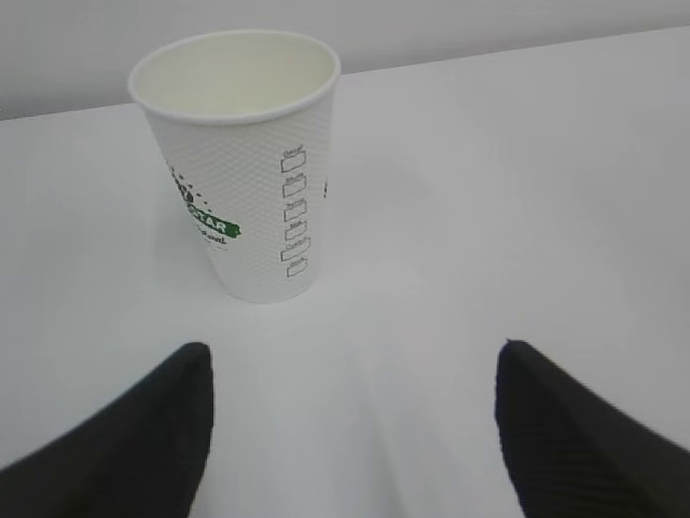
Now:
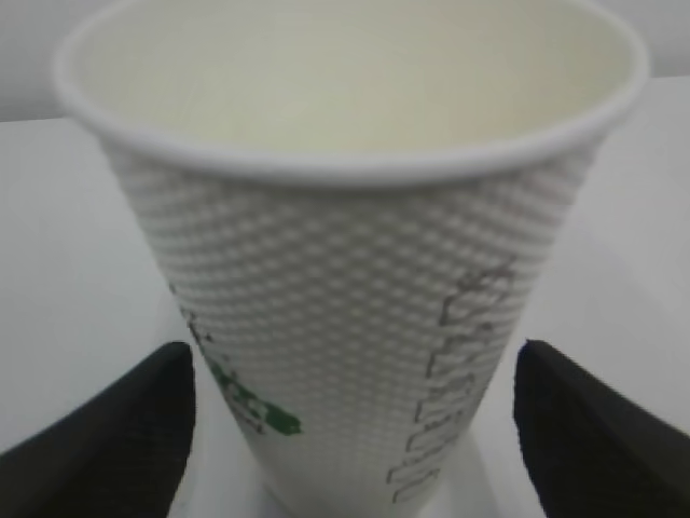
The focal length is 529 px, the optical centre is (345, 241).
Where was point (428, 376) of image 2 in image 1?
[284, 196]
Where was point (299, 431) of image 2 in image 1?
[239, 233]
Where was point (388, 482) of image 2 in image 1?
[282, 261]
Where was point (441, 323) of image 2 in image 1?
[282, 171]
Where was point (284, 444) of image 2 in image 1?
[234, 245]
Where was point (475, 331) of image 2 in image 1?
[298, 176]
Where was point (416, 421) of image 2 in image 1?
[285, 221]
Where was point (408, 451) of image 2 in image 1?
[286, 240]
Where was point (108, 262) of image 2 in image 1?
[113, 201]
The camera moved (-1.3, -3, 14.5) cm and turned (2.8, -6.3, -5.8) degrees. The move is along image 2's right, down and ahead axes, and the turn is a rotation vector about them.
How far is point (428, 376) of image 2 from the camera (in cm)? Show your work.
Same point in image 1: (284, 196)
Lens distortion: small
Without the rotation = (284, 196) rotated by (-2.8, 6.3, 5.8) degrees = (346, 219)
Shift in y = 219 − 376 = -157 px
Pixels from centre = 219 − 241 = -22 px
Depth = (focal length × move down − pixels from centre × move ahead) / shift = (529 × (-3) − (-22) × 14.5) / (-157) = (-1587 − (-319)) / (-157) = -1268 / (-157) = 8.1 cm
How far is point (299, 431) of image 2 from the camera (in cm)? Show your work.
Same point in image 1: (239, 233)
Lens distortion: small
Without the rotation = (239, 233) rotated by (-2.8, 6.3, 5.8) degrees = (298, 251)
Shift in y = 251 − 431 = -180 px
Pixels from centre = 251 − 241 = 10 px
Depth = (focal length × move down − pixels from centre × move ahead) / shift = (529 × (-3) − 10 × 14.5) / (-180) = (-1587 − 145) / (-180) = -1732 / (-180) = 9.6 cm
